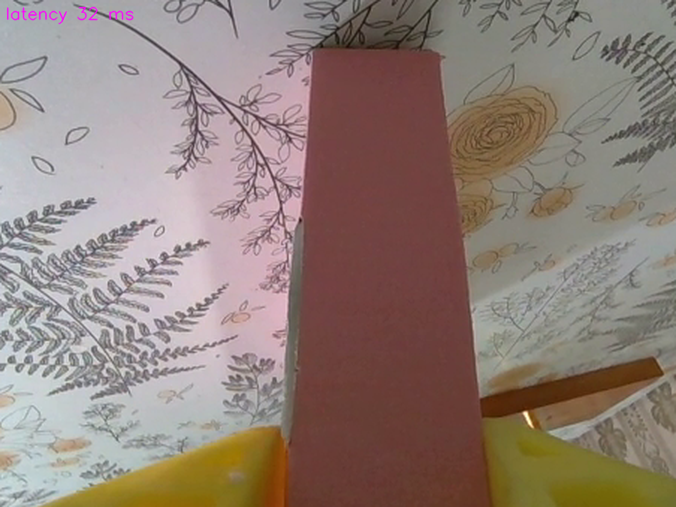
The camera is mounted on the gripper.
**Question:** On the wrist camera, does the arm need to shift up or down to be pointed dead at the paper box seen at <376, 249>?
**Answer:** up

